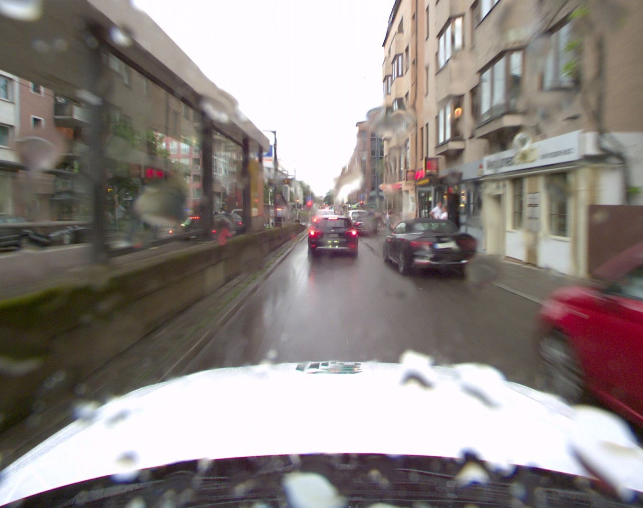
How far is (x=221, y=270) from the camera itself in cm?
785

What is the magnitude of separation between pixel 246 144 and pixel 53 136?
2685 centimetres

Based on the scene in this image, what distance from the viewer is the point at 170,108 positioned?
699cm

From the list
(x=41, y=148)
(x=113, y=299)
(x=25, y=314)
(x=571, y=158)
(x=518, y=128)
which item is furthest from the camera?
(x=41, y=148)

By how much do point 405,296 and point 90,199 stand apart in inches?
214

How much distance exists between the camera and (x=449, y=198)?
59.5 ft

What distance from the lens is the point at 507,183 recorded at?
12039 mm

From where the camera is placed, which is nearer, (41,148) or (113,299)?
(113,299)

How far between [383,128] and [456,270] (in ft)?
93.4

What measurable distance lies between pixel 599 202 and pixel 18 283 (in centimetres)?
1010

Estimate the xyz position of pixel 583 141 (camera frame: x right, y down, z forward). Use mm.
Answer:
(5696, -2424, 8418)

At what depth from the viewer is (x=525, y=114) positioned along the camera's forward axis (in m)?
10.7

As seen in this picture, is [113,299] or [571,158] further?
[571,158]

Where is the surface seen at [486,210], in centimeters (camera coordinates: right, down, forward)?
(572, -152, 1365)

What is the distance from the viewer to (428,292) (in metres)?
7.86

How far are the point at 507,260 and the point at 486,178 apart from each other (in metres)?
3.04

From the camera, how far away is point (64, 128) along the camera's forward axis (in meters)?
31.4

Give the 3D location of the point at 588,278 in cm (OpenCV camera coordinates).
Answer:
(183, 16, 274)

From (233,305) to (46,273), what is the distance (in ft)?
9.81

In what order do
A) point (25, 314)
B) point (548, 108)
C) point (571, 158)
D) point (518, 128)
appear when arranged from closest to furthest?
point (25, 314)
point (571, 158)
point (548, 108)
point (518, 128)

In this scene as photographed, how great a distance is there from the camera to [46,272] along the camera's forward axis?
3740 mm

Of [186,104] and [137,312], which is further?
[186,104]

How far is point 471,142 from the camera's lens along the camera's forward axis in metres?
15.0
